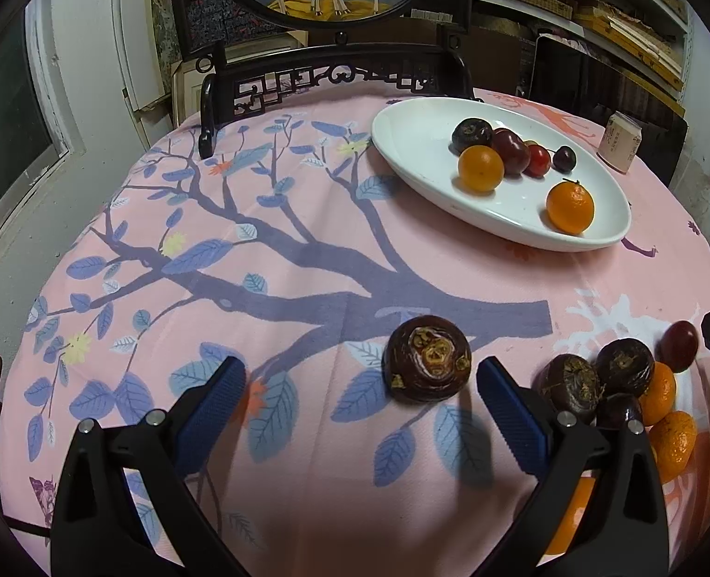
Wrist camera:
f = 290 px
How much more depth does point x=331, y=107 have than point x=358, y=199? -> 12.5 cm
Check if point x=233, y=54 is closer to camera than the white oval plate near x=419, y=131. Reply YES or NO. -> NO
Is point x=387, y=224 nearer to the point the photo was taken from than point x=217, y=114? Reply YES or NO. -> YES
What's the depth to point x=374, y=257? -> 17.0 cm
What's the camera depth reading for point x=211, y=285? -> 16.3 cm
